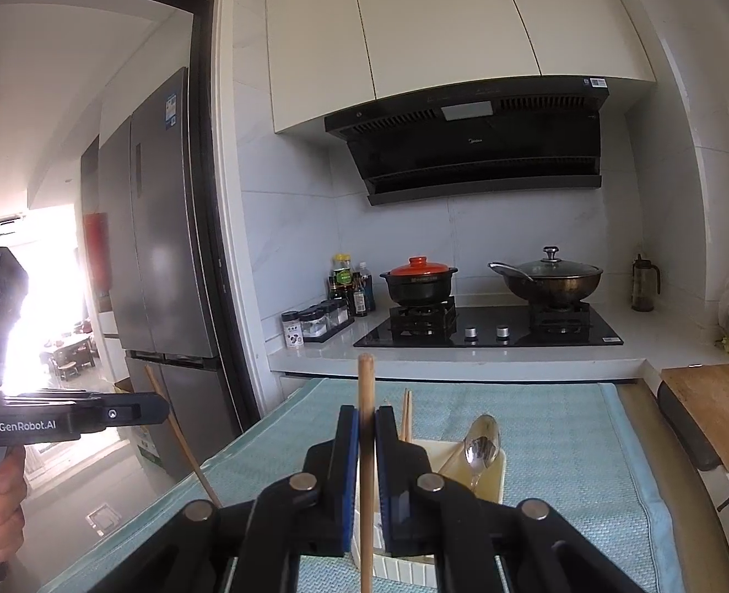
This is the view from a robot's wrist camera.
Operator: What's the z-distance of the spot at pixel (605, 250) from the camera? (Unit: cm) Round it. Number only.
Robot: 102
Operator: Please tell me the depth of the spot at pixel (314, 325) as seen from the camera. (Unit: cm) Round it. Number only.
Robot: 106
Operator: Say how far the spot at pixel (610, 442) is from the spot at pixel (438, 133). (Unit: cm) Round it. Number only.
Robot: 100
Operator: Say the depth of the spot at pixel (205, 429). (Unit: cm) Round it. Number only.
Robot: 115
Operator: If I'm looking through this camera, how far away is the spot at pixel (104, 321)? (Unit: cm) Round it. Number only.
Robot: 203
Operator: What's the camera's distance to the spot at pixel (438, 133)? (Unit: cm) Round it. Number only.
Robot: 102
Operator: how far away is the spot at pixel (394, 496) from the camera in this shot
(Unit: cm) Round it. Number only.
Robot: 7
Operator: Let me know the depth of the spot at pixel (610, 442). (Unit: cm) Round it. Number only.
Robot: 42
